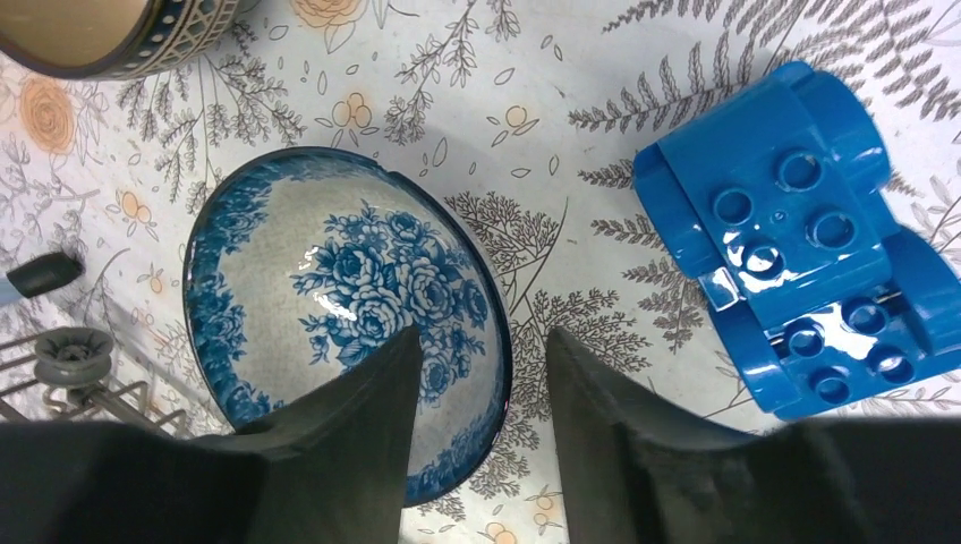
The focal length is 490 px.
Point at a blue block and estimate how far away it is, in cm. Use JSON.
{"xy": [832, 291], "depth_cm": 12.4}
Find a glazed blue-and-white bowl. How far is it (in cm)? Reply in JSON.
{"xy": [334, 260], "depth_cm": 19.4}
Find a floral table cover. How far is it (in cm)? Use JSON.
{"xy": [505, 96], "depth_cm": 17.2}
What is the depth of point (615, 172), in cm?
16.6
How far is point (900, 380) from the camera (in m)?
0.133
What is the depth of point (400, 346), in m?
0.123
